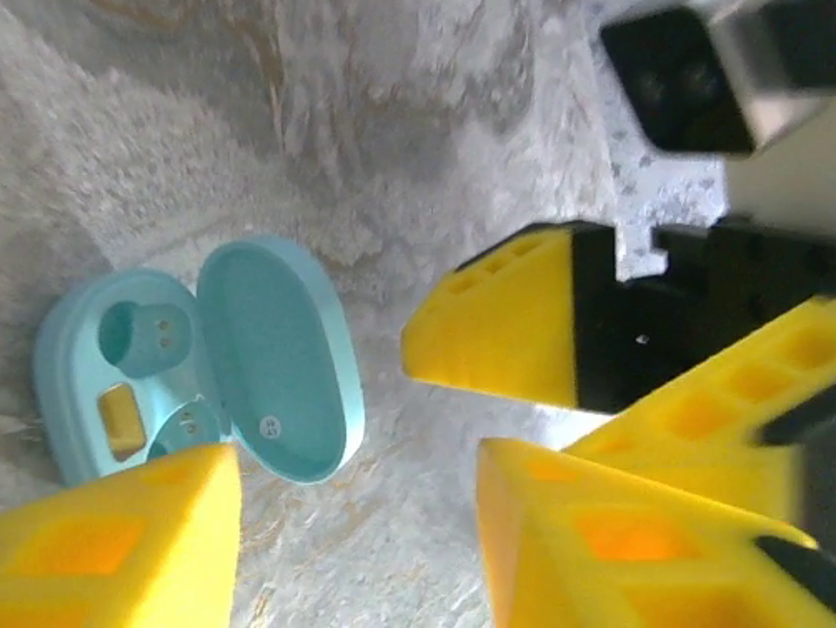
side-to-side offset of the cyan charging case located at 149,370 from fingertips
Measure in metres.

0.046 m to the left

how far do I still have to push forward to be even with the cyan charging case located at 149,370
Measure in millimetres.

about 48 mm

